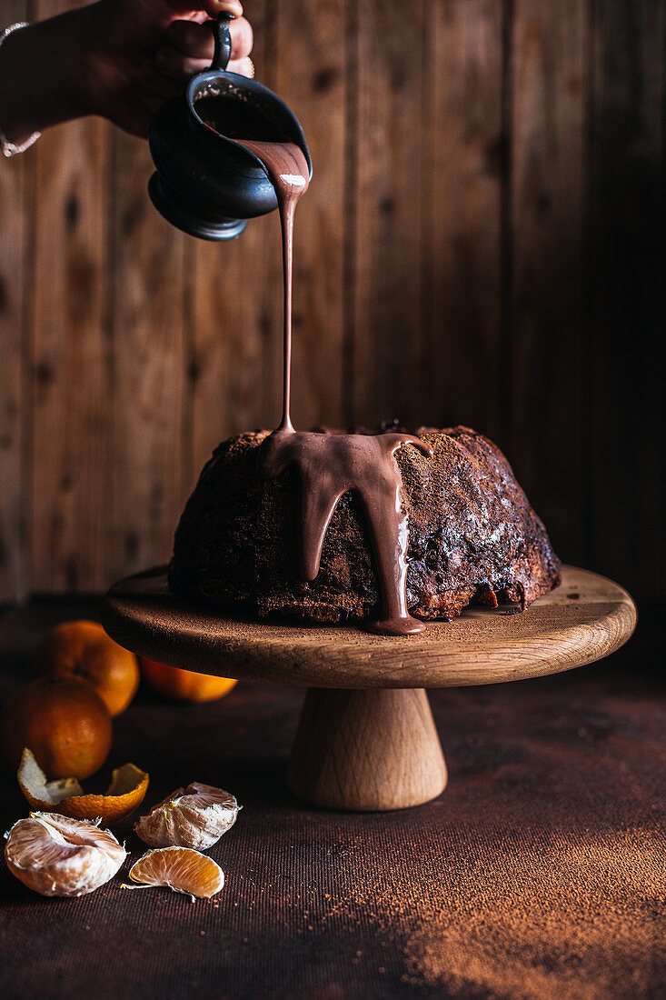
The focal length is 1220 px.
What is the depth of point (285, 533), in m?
0.632
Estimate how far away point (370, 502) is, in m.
0.622
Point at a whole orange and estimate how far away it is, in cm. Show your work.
Position in the image: (90, 661)
Edge pixels: (45, 635), (136, 689)
Apparent span = sqrt((136 - 45)^2 + (689 - 635)^2) = 106 px
Real span: about 7.1 cm
Distance = focal length * real span / apparent span = 1220 * 7.1 / 106 = 81.7 cm
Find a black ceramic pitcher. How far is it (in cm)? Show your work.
Position in the image: (212, 153)
Edge pixels: (200, 237), (232, 15)
Apparent span = sqrt((232 - 200)^2 + (237 - 15)^2) = 224 px
Real span: about 12.1 cm
Distance = focal length * real span / apparent span = 1220 * 12.1 / 224 = 65.9 cm
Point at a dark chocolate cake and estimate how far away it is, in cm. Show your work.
Position in the image: (442, 535)
Edge pixels: (175, 541), (544, 532)
Apparent span = sqrt((544 - 175)^2 + (541 - 532)^2) = 369 px
Real span: about 19.5 cm
Distance = focal length * real span / apparent span = 1220 * 19.5 / 369 = 64.5 cm
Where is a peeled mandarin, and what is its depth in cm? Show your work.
Position in the image: (189, 818)
Edge pixels: (136, 833), (238, 805)
Apparent span = sqrt((238 - 136)^2 + (833 - 805)^2) = 106 px
Real span: about 5.4 cm
Distance = focal length * real span / apparent span = 1220 * 5.4 / 106 = 62.2 cm
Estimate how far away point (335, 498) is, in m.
0.620
